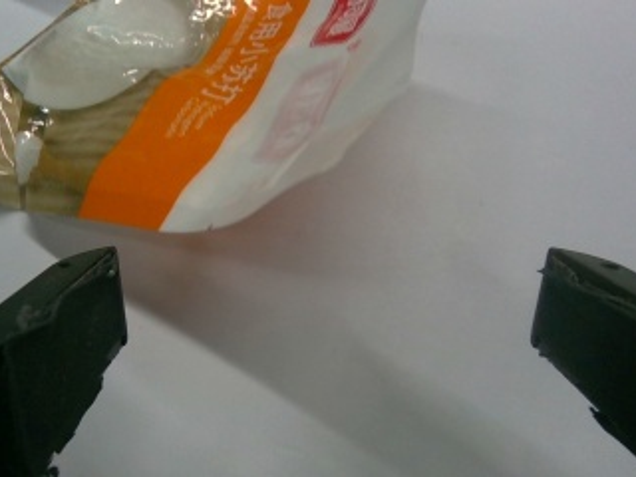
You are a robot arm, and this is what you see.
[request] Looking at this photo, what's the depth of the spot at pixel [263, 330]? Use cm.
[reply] 15.2 cm
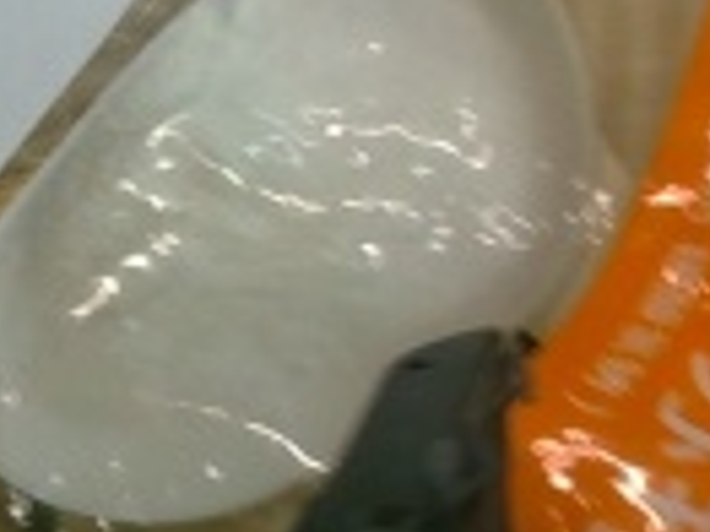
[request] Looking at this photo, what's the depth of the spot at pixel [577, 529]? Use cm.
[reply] 8.7 cm
